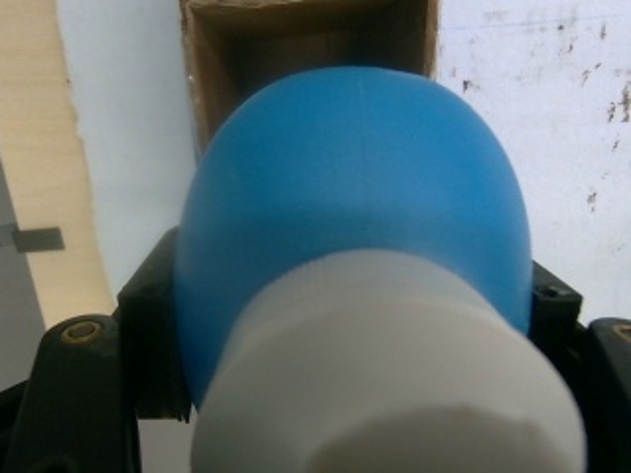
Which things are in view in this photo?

In view are a rounded blue object with a white cylindrical part, an open brown box, black gripper fingers, and a pale, marked surface.

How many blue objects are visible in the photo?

One

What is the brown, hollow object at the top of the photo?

An open box

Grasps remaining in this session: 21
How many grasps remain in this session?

There are 21 grasps remaining in this session.

camera to the surface at (24, 164) distance pls
Roughly is fine.

The depth is 35 cm.

I'd like the distance from the camera to the bottle at (348, 198). Roughly is fine.

About 8 cm.

Range to the surface at (48, 276)? Roughly is fine.

39 cm, roughly.

